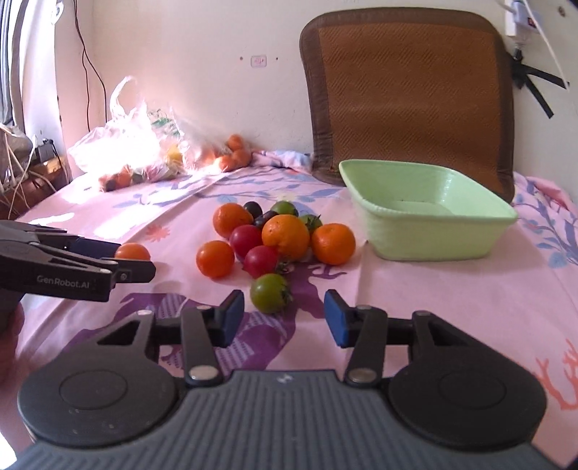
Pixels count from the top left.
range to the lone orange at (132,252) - 20.9 cm
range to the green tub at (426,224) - 18.3 cm
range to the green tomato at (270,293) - 16.7 cm
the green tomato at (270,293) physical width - 2.5 cm
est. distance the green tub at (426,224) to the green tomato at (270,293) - 12.6 cm
